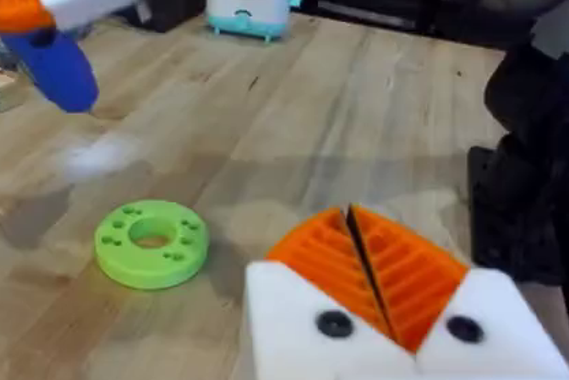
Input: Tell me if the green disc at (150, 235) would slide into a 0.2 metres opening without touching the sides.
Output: Yes
